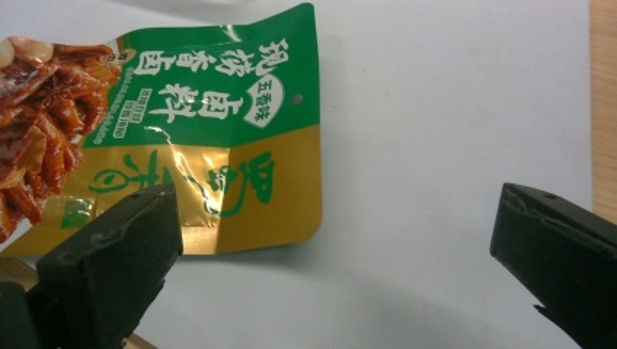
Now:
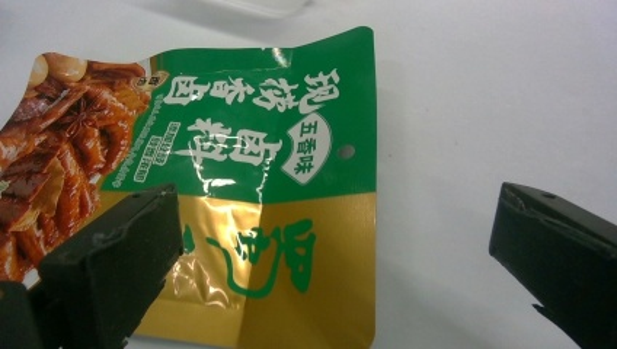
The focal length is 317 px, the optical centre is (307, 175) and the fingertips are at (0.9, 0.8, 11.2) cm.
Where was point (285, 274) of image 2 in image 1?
[252, 193]
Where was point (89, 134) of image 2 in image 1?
[65, 104]
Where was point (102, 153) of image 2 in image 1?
[80, 118]
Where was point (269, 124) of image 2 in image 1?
[231, 86]
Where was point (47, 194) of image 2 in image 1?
[30, 155]
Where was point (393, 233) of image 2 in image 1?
[338, 163]
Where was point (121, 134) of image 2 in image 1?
[96, 102]
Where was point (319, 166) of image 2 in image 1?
[274, 113]
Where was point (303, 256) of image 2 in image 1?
[265, 178]
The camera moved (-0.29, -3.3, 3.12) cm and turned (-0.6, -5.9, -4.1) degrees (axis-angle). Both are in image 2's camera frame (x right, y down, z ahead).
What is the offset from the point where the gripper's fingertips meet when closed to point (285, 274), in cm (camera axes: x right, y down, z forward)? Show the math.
In image 1: (252, 193)
Lens distortion: small
Without the rotation = (252, 193) rotated by (0.6, 5.9, 4.1) degrees = (284, 187)
Disparity in y = 187 - 274 = -87 px
Pixels from centre = 187 - 175 = 12 px
Depth = (focal length * move down - pixels from centre * move ahead) / disparity = (317 * (-3.3) - 12 * 3.12) / (-87) = (-1046.1 - 37.44) / (-87) = -1083.54 / (-87) = 12.5 cm
Right of the camera = (x - centre x) * depth / focal length = (285 - 307) * 12.5 / 317 = -0.9 cm
Down from the camera = (y - centre y) * depth / focal length = (274 - 175) * 12.5 / 317 = 3.9 cm
Offset = (right, down, depth) - fingertips = (-0.9, 3.9, 12.5) - (0.9, 0.8, 11.2) = (-1.8, 3.1, 1.3) cm
Between the fingers? no
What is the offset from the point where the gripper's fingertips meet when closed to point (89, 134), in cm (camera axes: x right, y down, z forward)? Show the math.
In image 1: (65, 104)
Lens distortion: small
Without the rotation = (65, 104) rotated by (0.6, 5.9, 4.1) degrees = (118, 91)
Disparity in y = 91 - 134 = -43 px
Pixels from centre = 91 - 175 = -84 px
Depth = (focal length * move down - pixels from centre * move ahead) / disparity = (317 * (-3.3) - (-84) * 3.12) / (-43) = (-1046.1 - (-262.08)) / (-43) = -784.02 / (-43) = 18.2 cm
Right of the camera = (x - centre x) * depth / focal length = (89 - 307) * 18.2 / 317 = -12.5 cm
Down from the camera = (y - centre y) * depth / focal length = (134 - 175) * 18.2 / 317 = -2.4 cm
Offset = (right, down, depth) - fingertips = (-12.5, -2.4, 18.2) - (0.9, 0.8, 11.2) = (-13.4, -3.2, 7.0) cm
Between the fingers? no
